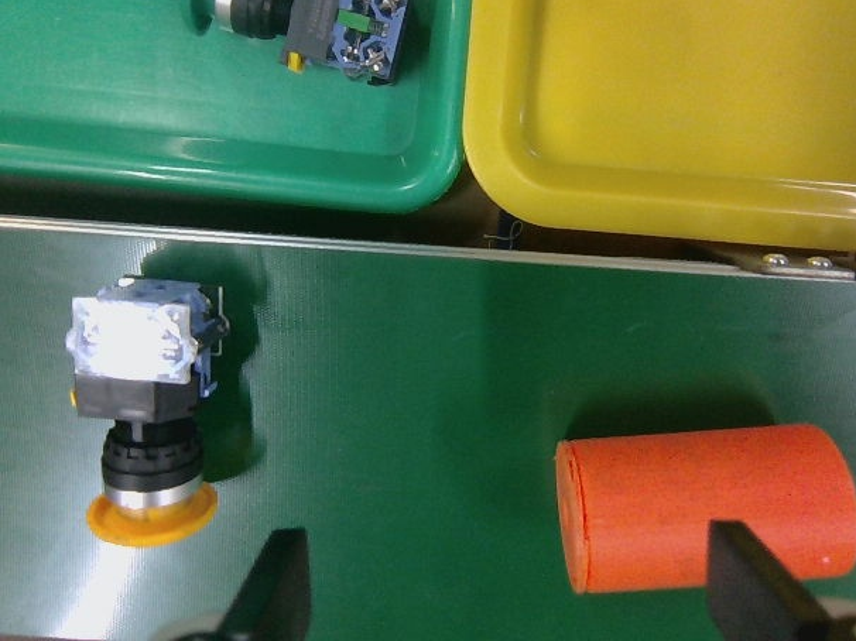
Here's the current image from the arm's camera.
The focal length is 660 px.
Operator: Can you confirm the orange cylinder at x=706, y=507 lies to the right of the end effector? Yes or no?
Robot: yes
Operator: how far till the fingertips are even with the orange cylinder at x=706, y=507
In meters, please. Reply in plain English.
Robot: Approx. 0.026 metres.
